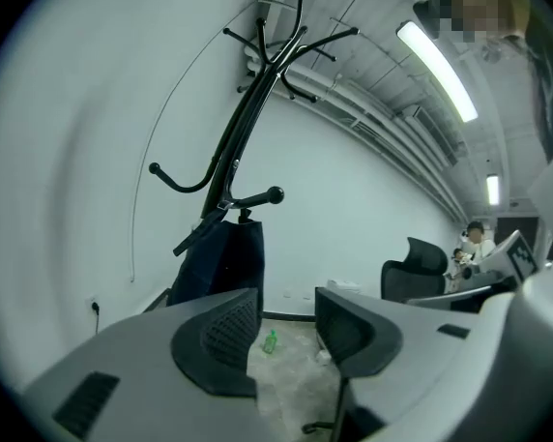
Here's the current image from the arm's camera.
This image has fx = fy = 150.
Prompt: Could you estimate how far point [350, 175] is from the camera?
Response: 1.7 m

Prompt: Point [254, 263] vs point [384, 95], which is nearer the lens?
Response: point [254, 263]

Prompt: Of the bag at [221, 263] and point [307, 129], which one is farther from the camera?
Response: point [307, 129]

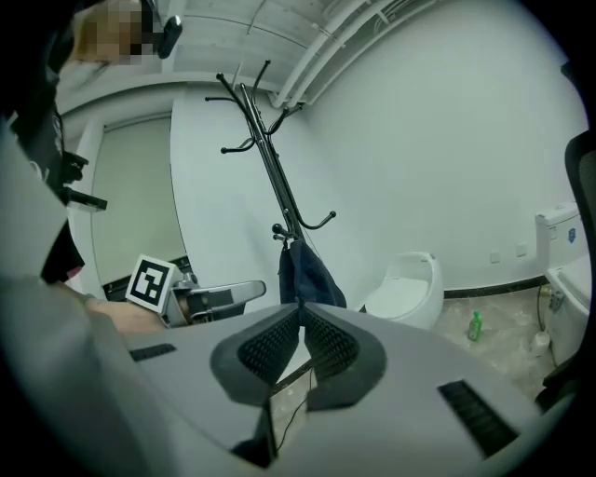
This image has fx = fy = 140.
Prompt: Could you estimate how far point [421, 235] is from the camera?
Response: 1.0 m

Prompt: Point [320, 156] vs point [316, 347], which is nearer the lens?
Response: point [316, 347]

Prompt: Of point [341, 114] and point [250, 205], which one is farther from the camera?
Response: point [341, 114]

